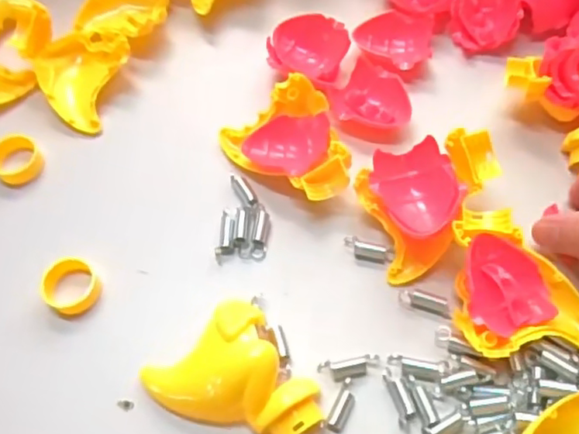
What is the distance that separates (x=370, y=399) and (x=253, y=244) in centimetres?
9.3

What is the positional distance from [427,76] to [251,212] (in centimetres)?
13.3

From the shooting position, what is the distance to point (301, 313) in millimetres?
290

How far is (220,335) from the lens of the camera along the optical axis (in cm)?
26.6

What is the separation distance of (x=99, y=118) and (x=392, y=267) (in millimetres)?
182

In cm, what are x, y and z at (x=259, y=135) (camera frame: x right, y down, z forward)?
(-1.6, -4.4, 32.8)

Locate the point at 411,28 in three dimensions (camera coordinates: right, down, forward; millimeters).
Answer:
(71, -110, 354)

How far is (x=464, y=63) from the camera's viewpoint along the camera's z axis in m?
0.352

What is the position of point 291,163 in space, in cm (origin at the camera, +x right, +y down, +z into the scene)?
(0.1, -2.8, 32.2)

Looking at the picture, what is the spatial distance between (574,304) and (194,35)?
0.853 feet

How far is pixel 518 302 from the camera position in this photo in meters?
0.268

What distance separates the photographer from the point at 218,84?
0.356m

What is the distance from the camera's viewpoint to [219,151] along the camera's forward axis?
1.092ft

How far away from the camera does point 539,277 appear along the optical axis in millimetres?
274

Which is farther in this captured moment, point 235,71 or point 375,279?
point 235,71

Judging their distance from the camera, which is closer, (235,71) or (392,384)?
(392,384)

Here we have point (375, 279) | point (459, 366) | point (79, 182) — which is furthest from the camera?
point (79, 182)

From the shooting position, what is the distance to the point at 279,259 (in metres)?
0.305

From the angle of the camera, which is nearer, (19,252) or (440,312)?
(440,312)

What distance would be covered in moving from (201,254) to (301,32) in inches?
5.59

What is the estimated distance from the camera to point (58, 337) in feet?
0.963

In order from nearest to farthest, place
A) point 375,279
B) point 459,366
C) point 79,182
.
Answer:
1. point 459,366
2. point 375,279
3. point 79,182

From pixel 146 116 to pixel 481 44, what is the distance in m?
0.197
